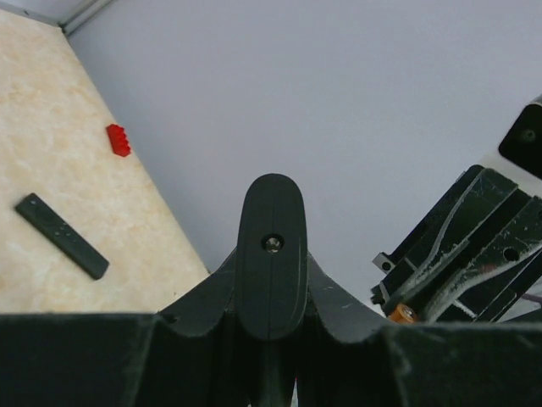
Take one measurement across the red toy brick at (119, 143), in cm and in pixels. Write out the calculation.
Real span ≈ 7.3 cm
Edges: (112, 123), (124, 156)
Span in the image = √((124 − 112)² + (156 − 123)²) = 35 px
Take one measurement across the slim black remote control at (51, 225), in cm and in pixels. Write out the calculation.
Real span ≈ 15.0 cm
Edges: (22, 199), (103, 273)
Span in the image = √((103 − 22)² + (273 − 199)²) = 110 px
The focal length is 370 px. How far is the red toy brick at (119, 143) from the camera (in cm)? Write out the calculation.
Distance from the camera = focal length × real span / span in the image = 370 × 7.3 / 35 = 77.2 cm
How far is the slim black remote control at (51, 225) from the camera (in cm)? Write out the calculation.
Distance from the camera = focal length × real span / span in the image = 370 × 15.0 / 110 = 50.5 cm
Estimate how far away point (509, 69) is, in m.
0.710
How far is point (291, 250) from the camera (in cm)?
7.9
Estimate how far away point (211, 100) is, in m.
0.822
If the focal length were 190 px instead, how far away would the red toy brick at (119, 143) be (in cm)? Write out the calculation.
Distance from the camera = focal length × real span / span in the image = 190 × 7.3 / 35 = 39.6 cm
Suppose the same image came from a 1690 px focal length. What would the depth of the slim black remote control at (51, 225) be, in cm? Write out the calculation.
Distance from the camera = focal length × real span / span in the image = 1690 × 15.0 / 110 = 230.5 cm
